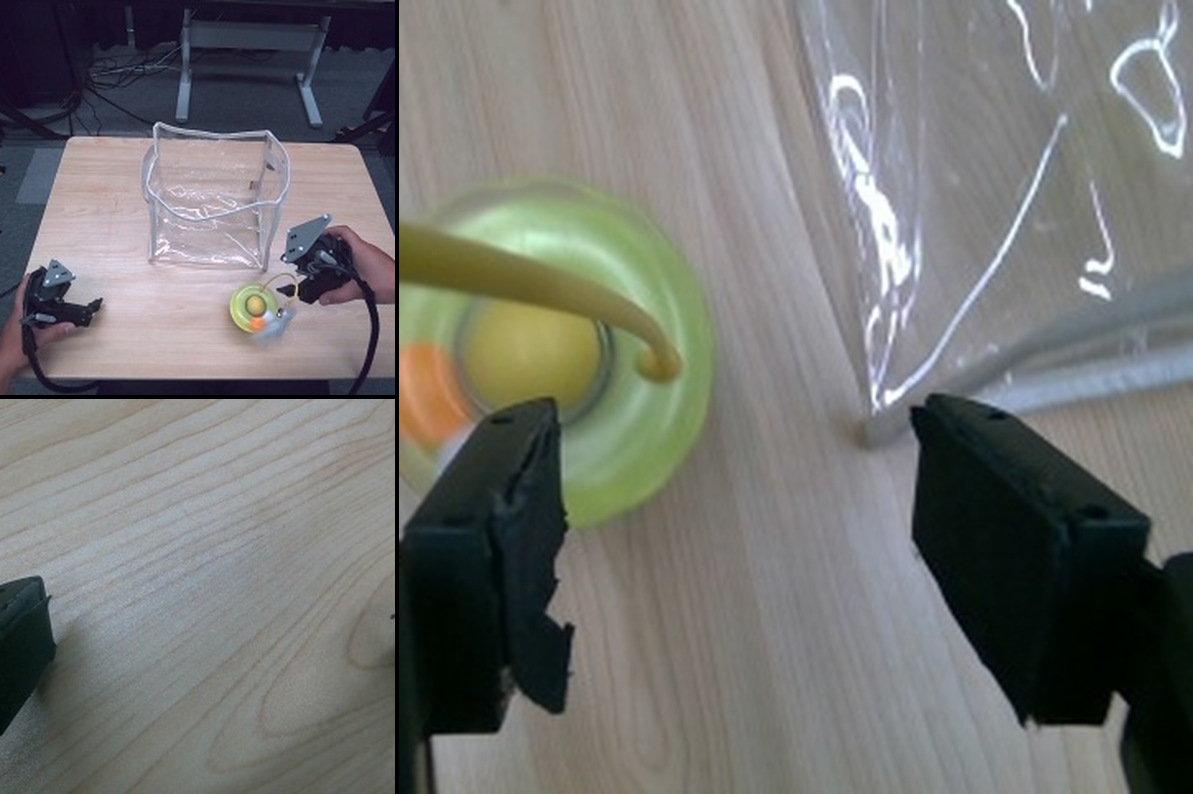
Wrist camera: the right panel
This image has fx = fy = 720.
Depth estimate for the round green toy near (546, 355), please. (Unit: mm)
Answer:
~162 millimetres
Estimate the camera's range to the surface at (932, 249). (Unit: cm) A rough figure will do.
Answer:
~26 centimetres
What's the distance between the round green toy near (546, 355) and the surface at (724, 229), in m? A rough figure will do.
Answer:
~0.10 metres
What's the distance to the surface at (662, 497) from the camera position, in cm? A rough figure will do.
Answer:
~22 centimetres
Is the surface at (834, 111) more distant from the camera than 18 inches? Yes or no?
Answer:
no
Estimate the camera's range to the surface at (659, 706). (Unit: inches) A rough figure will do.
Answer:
~8 inches
